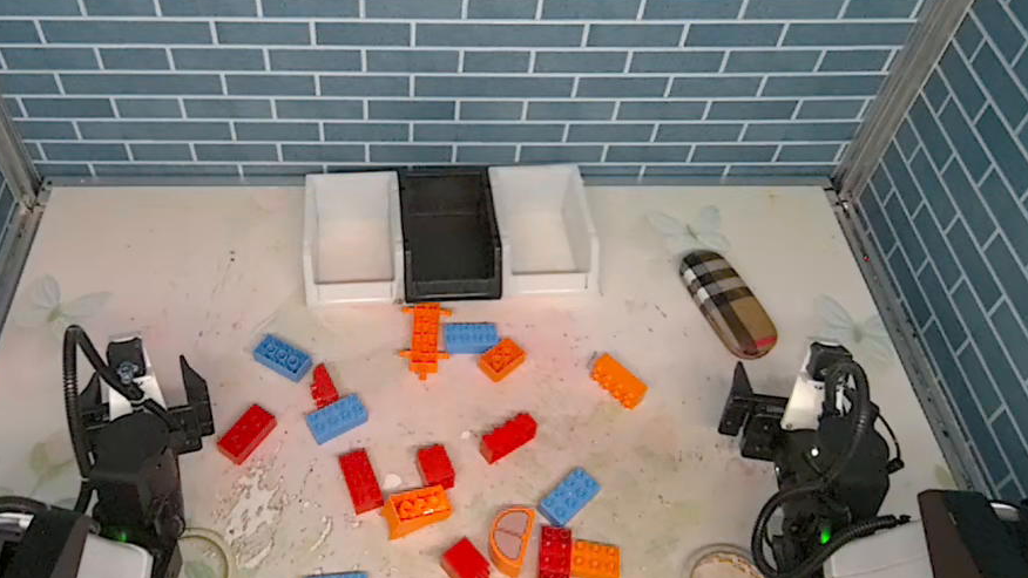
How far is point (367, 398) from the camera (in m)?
1.009
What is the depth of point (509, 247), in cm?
106.3
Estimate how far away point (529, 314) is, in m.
1.087
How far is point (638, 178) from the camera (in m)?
1.282
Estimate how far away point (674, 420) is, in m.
0.987
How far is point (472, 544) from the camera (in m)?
0.890
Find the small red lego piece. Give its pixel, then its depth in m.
(325, 392), 0.981 m
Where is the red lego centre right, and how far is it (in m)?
(512, 436), 0.963 m
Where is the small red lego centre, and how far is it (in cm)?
(433, 463), 93.4 cm
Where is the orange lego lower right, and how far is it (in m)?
(599, 561), 0.870 m
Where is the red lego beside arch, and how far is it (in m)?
(554, 568), 0.869 m
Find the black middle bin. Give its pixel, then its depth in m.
(447, 213), 1.196 m
